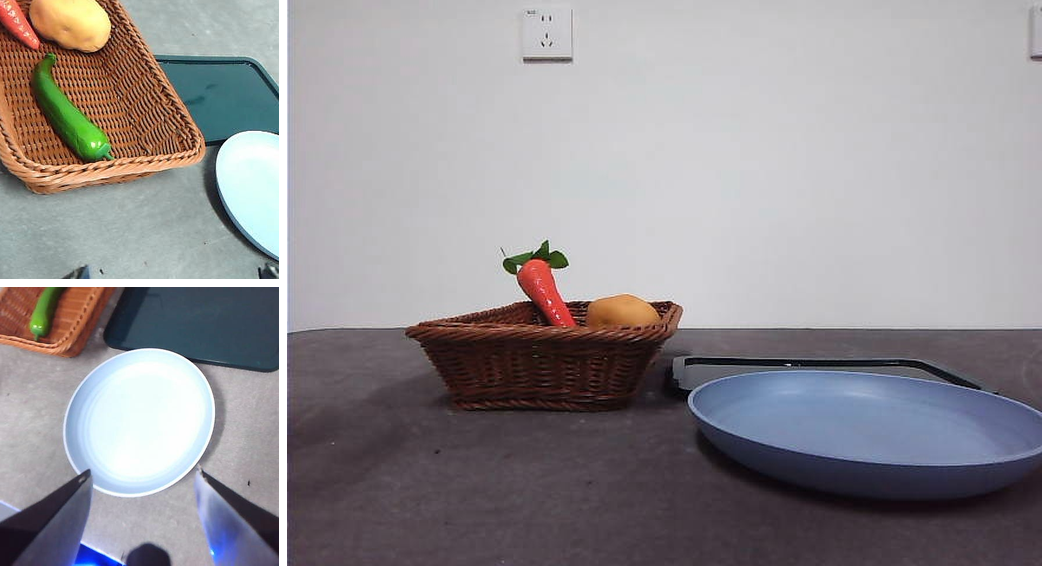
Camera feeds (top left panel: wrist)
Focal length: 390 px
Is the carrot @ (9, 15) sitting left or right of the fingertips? left
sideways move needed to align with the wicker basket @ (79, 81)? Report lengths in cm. left: 11.2 cm
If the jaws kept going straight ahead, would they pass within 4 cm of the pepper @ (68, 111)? no
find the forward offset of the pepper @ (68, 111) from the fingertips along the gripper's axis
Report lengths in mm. about 267 mm
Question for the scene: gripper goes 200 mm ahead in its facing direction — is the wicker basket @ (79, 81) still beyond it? yes
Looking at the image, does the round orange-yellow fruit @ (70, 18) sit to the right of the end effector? no
